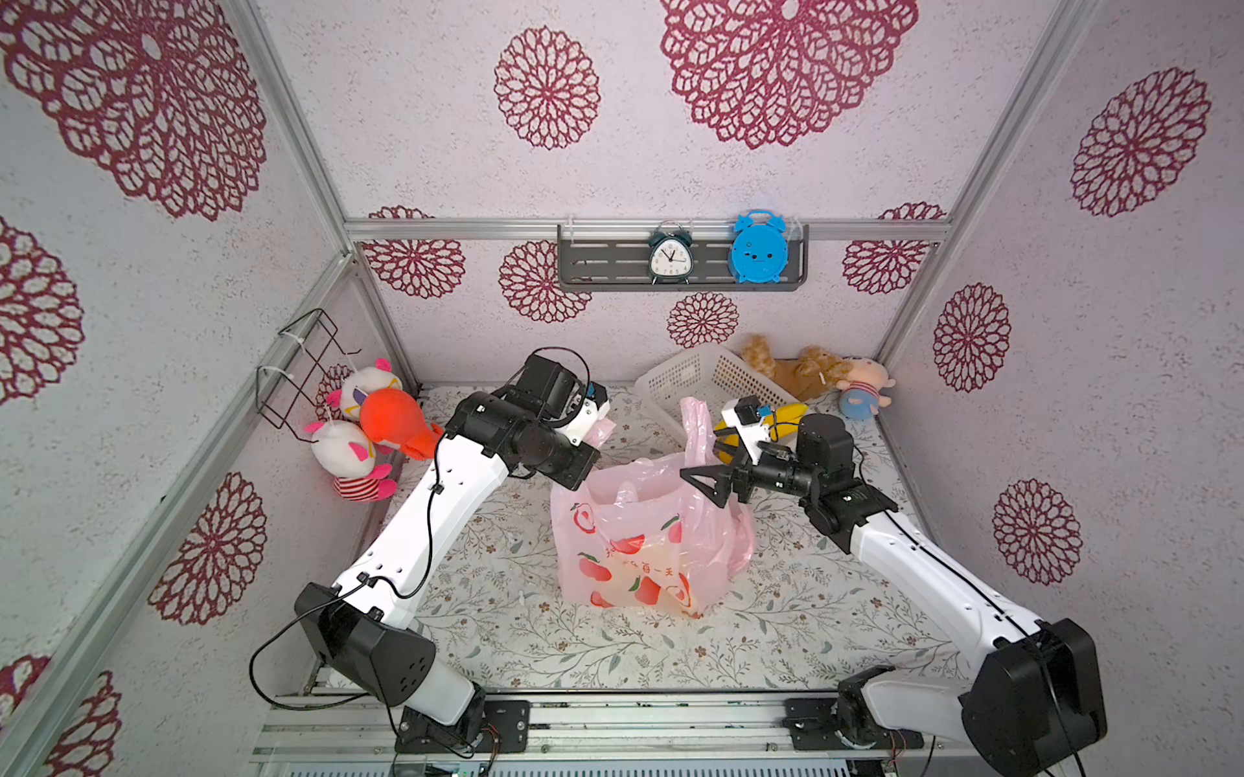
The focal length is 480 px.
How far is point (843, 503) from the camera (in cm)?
59.3
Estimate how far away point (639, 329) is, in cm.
116.8
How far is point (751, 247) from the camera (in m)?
0.91
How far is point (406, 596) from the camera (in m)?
0.41
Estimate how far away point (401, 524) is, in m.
0.45
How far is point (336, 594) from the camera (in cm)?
41.7
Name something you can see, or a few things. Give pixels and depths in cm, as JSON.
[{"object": "white plush toy yellow glasses", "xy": [364, 381], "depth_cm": 97.2}, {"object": "dark green alarm clock", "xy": [670, 258], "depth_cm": 91.8}, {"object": "aluminium base rail", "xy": [314, 733], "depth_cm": 76.2}, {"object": "white pink striped plush toy", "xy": [341, 449], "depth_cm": 83.9}, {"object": "small doll blue outfit", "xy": [860, 398], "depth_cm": 112.3}, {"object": "brown plush teddy bear", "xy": [817, 370], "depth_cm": 109.3}]
